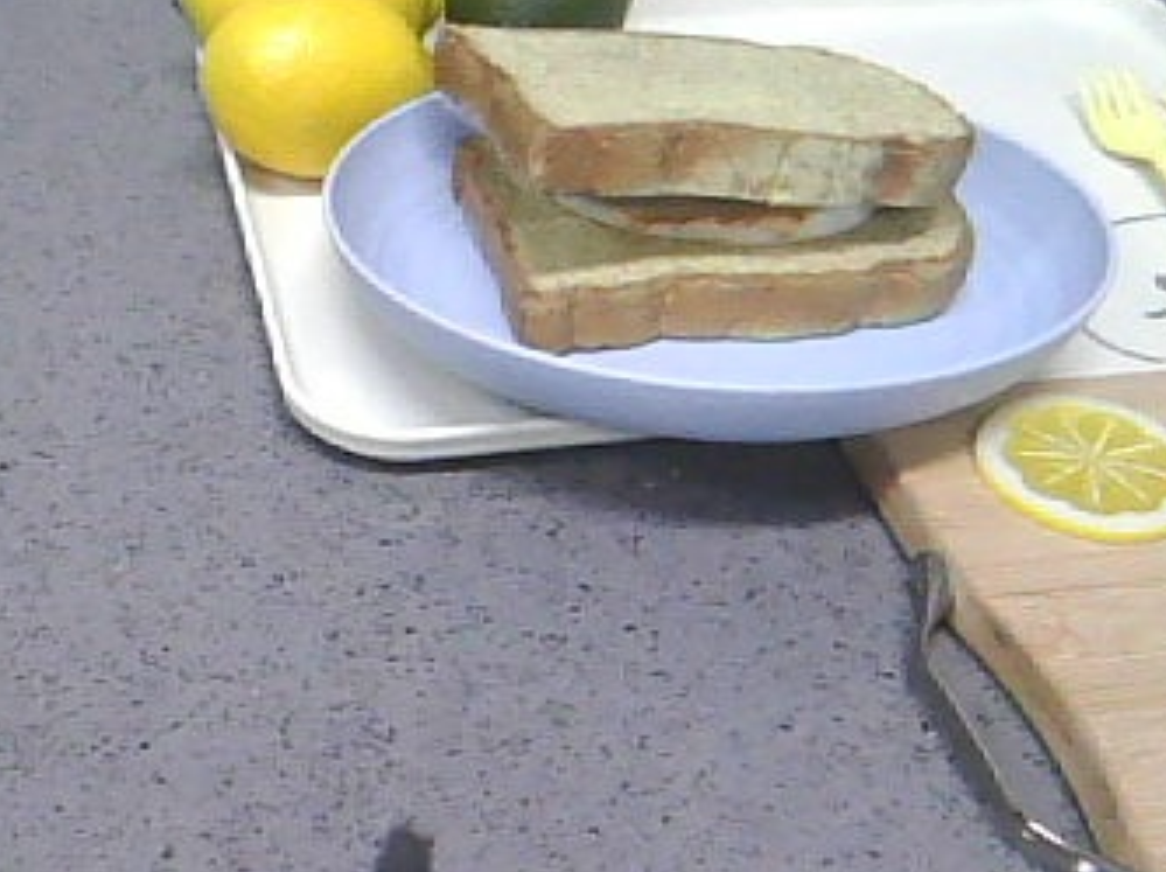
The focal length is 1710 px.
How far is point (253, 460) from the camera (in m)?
0.47
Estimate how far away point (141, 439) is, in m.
0.48
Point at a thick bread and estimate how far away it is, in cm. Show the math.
Pixel: (604, 113)
Edge pixels: (464, 105), (971, 131)
Span in the image = sqrt((971 - 464)^2 + (131 - 105)^2) = 508 px
Real span ≈ 13.9 cm
Depth = focal length * real span / span in the image = 1710 * 13.9 / 508 = 46.8 cm
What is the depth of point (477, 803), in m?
0.39
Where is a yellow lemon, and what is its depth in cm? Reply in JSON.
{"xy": [1094, 467], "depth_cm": 44.7}
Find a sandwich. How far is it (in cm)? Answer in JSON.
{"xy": [656, 183], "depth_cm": 45.3}
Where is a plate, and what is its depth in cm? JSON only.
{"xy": [1038, 274], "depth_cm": 49.6}
